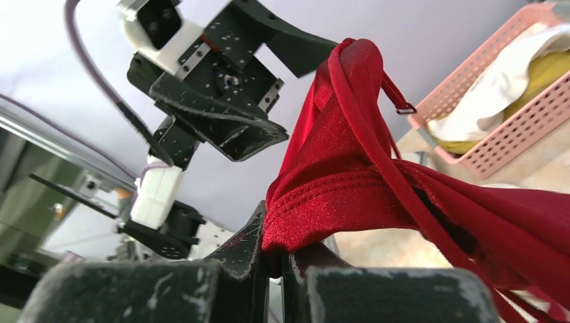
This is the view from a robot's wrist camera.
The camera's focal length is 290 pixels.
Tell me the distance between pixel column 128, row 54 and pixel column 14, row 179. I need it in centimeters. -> 336.1 cm.
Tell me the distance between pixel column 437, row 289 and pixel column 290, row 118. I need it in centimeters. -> 76.7 cm.
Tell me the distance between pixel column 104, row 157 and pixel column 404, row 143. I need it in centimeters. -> 81.2 cm.
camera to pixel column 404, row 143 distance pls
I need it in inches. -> 29.4 in.
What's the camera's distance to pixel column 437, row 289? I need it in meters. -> 0.031 m.
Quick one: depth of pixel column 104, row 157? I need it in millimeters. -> 803 mm.
